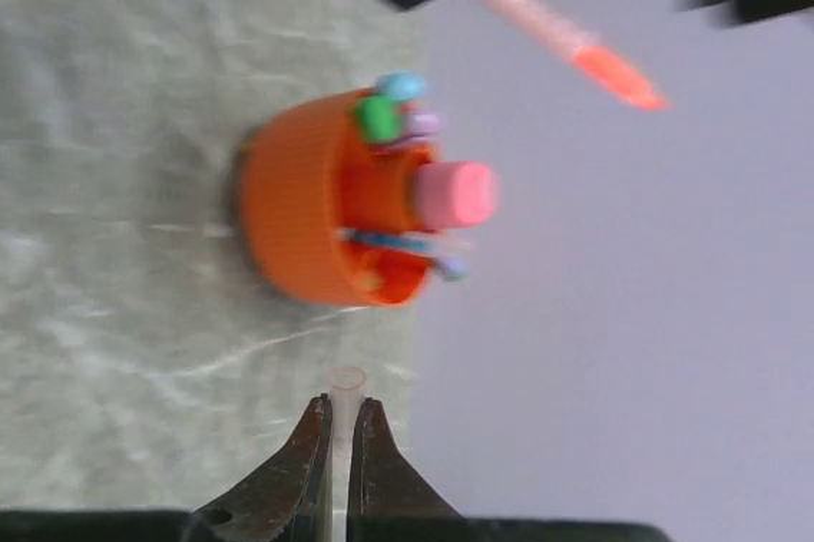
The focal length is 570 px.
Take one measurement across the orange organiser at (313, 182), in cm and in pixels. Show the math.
Physical size ≈ 13.5 cm
Edges: (332, 304), (340, 95)
Size in the image = √((340 - 332)² + (304 - 95)²) = 209 px
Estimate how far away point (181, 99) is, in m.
0.352
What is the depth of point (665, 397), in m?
0.501
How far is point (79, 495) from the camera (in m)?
0.310
